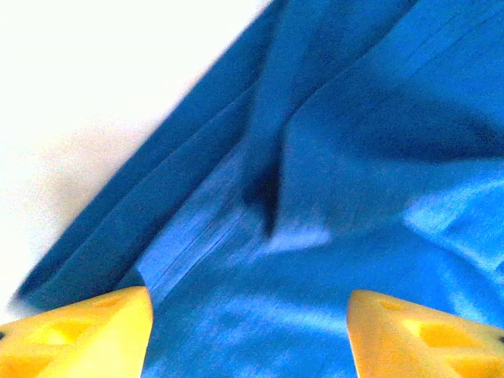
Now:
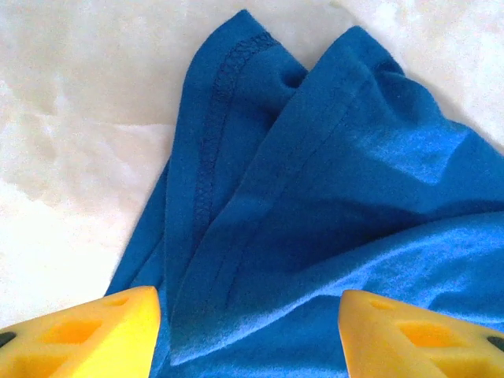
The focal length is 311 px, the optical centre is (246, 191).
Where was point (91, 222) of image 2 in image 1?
[155, 36]
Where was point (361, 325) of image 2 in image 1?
on the gripper
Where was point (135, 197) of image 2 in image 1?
[225, 26]
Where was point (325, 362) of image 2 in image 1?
hidden
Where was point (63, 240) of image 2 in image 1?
[105, 47]
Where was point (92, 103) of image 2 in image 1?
out of view
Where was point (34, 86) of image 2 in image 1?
out of view
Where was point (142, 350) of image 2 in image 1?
on the gripper
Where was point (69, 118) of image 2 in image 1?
out of view
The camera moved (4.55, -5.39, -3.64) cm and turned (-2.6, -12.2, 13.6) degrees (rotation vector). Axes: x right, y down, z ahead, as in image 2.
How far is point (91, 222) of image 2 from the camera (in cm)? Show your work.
In image 1: (155, 36)
Lens distortion: small
Without the rotation = (155, 36) rotated by (2.6, 12.2, -13.6) degrees = (188, 44)
Parallax in y = 44 - 222 = -178 px
Pixels from centre = 44 - 191 = -147 px
Depth = (focal length * move down - pixels from centre * move ahead) / parallax = (311 * (-5.39) - (-147) * (-3.64)) / (-178) = (-1676.29 - 535.08) / (-178) = -2211.37 / (-178) = 12.4 cm
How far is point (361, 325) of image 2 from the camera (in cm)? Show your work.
In image 1: it moves with the camera, so can't triangulate
Depth: about 7.8 cm
